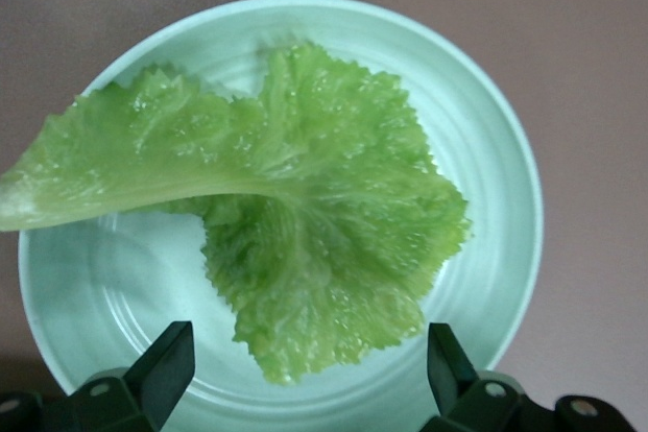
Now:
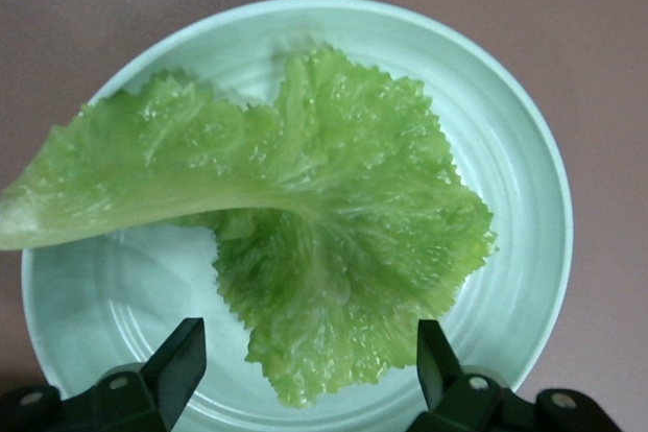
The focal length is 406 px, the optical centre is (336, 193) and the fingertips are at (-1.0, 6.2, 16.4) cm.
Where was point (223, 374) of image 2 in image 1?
[213, 356]
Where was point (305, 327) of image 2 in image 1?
[288, 308]
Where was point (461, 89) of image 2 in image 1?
[437, 83]
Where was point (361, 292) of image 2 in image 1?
[343, 276]
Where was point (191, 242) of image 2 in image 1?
[180, 229]
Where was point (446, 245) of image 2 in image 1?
[424, 232]
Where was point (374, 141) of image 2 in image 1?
[353, 132]
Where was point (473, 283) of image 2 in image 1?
[450, 268]
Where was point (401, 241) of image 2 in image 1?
[380, 227]
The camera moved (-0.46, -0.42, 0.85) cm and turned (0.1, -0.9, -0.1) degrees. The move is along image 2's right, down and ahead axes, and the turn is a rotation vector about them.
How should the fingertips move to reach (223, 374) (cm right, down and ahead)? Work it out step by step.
Match in image 1: (213, 356)
Lens distortion: small
Without the rotation = (213, 356) rotated by (-0.1, 0.9, 0.1) degrees = (220, 356)
Parallax in y = 356 - 374 = -18 px
Pixels from centre = 356 - 193 = 163 px
Depth = (focal length * move down - pixels from centre * move ahead) / parallax = (406 * (-0.42) - 163 * 0.85) / (-18) = (-170.52 - 138.55) / (-18) = -309.07 / (-18) = 17.2 cm
Right of the camera = (x - centre x) * depth / focal length = (223 - 336) * 17.2 / 406 = -4.8 cm
Down from the camera = (y - centre y) * depth / focal length = (374 - 193) * 17.2 / 406 = 7.7 cm
From the fingertips = (right, down, depth) - fingertips = (-4.8, 7.7, 17.2) - (-1.0, 6.2, 16.4) = (-3.8, 1.5, 0.8) cm
If I closed now, would that point be between the fingertips? maybe
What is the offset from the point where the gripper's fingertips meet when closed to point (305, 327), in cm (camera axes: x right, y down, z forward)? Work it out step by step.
Match in image 1: (288, 308)
Lens distortion: small
Without the rotation = (288, 308) rotated by (-0.1, 0.9, 0.1) degrees = (294, 308)
Parallax in y = 308 - 327 = -19 px
Pixels from centre = 308 - 193 = 115 px
Depth = (focal length * move down - pixels from centre * move ahead) / parallax = (406 * (-0.42) - 115 * 0.85) / (-19) = (-170.52 - 97.75) / (-19) = -268.27 / (-19) = 14.1 cm
Right of the camera = (x - centre x) * depth / focal length = (305 - 336) * 14.1 / 406 = -1.1 cm
Down from the camera = (y - centre y) * depth / focal length = (327 - 193) * 14.1 / 406 = 4.7 cm
From the fingertips = (right, down, depth) - fingertips = (-1.1, 4.7, 14.1) - (-1.0, 6.2, 16.4) = (-0.1, -1.5, -2.3) cm
If I closed now, would that point be between the fingertips? maybe
